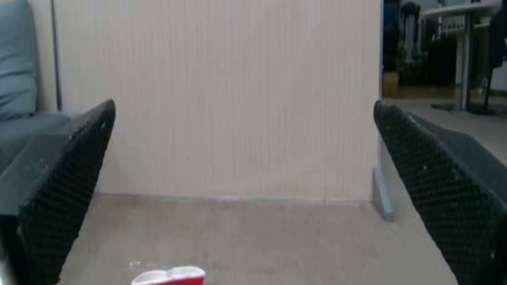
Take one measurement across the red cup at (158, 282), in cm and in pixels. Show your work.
Physical size ≈ 14.2 cm
Edge pixels: (132, 282), (203, 282)
Size in pixels = 203 − 132 = 71 px
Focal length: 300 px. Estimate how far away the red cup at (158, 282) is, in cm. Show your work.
Depth = focal length × physical size / size in pixels = 300 × 14.2 / 71 = 60.0 cm
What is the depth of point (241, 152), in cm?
122.7
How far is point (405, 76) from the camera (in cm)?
522.3
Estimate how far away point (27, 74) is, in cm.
117.8
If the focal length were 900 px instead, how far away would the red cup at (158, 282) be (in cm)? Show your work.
Depth = focal length × physical size / size in pixels = 900 × 14.2 / 71 = 180.0 cm
